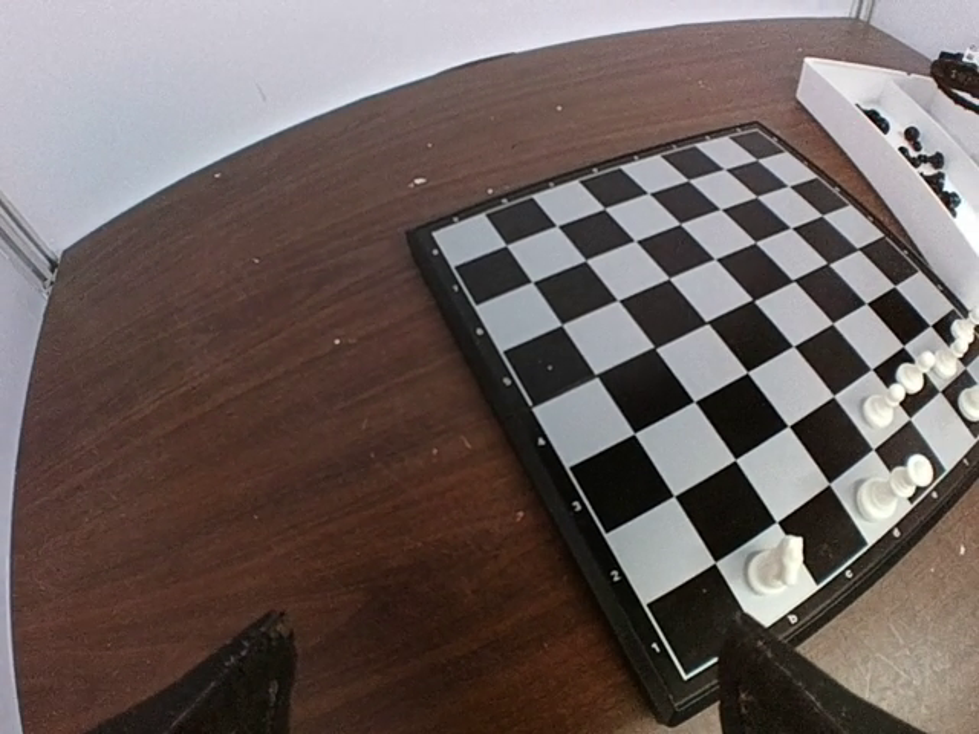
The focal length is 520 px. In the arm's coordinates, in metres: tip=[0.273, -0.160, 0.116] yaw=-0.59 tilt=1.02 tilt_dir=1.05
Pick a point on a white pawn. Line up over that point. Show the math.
White pawn: pixel (773, 569)
Going straight down, the gripper lands at: (537, 667)
Error right in the picture ≈ 0.088 m
Error up in the picture ≈ 0.027 m
Picture right, in the arm's axes = (cos(yaw), sin(yaw)) = (cos(-0.59), sin(-0.59)) = (0.831, -0.556)
Picture up, in the arm's axes = (-sin(yaw), cos(yaw)) = (0.556, 0.831)
Move = error right × picture right + error up × picture up = 0.088 × (0.831, -0.556) + 0.027 × (0.556, 0.831) = (0.088, -0.026) m
New position = tip + move = (0.273, -0.160) + (0.088, -0.026) = (0.361, -0.186) m
Length of the move = √(0.088² + (-0.026)²) = 0.092 m
Already lined up (within 0.02 m)? 0.092 ≥ 0.02, so no
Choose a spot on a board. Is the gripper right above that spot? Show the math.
Board: pixel (678, 317)
Going straight down, the gripper lands at: (537, 667)
Error right in the picture ≈ 0.073 m
Error up in the picture ≈ 0.152 m
Picture right, in the arm's axes = (cos(yaw), sin(yaw)) = (cos(-0.59), sin(-0.59)) = (0.831, -0.556)
Picture up, in the arm's axes = (-sin(yaw), cos(yaw)) = (0.556, 0.831)
Move = error right × picture right + error up × picture up = 0.073 × (0.831, -0.556) + 0.152 × (0.556, 0.831) = (0.145, 0.086) m
New position = tip + move = (0.273, -0.160) + (0.145, 0.086) = (0.418, -0.074) m
Length of the move = √(0.145² + 0.086²) = 0.169 m
Lined up (within 0.02 m)? 0.169 ≥ 0.02, so no
